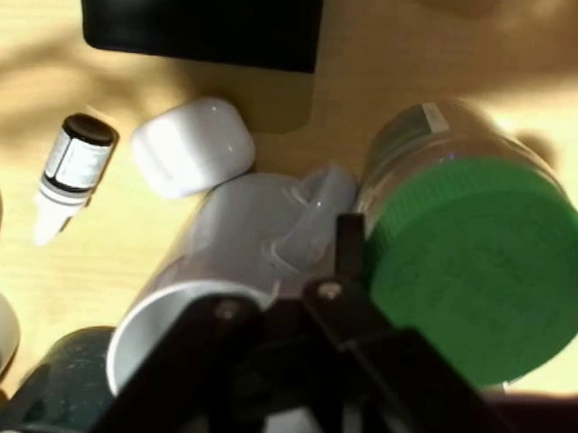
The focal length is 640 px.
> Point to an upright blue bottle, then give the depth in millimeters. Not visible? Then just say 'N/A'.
N/A
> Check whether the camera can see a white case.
Yes.
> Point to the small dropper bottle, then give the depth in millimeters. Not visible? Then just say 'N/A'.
<76, 161>, 318 millimeters
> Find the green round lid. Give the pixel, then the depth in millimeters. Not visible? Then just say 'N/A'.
<487, 275>, 151 millimeters
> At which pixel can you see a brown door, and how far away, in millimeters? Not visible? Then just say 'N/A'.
N/A
